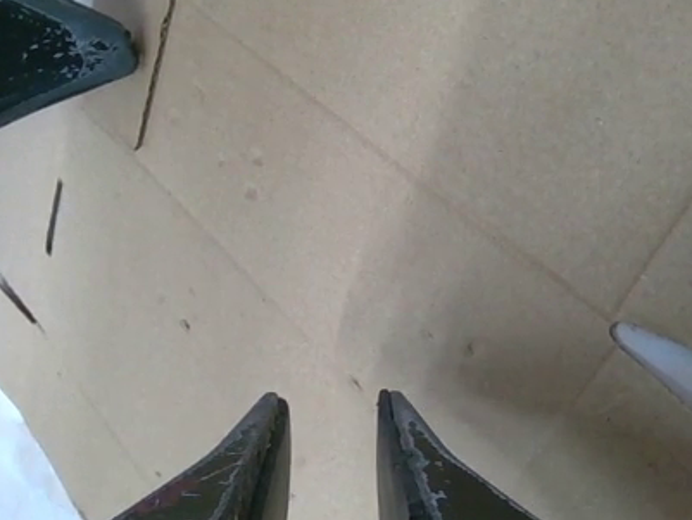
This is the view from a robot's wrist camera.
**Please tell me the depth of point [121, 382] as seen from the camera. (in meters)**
It's 0.249 m away.

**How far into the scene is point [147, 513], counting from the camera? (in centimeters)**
That's 8.5 cm.

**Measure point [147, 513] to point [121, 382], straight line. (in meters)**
Looks like 0.173 m.

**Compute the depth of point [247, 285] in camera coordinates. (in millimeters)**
About 195 mm.

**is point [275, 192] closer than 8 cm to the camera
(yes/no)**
no

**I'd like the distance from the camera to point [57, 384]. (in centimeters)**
Roughly 28.3 cm from the viewpoint.

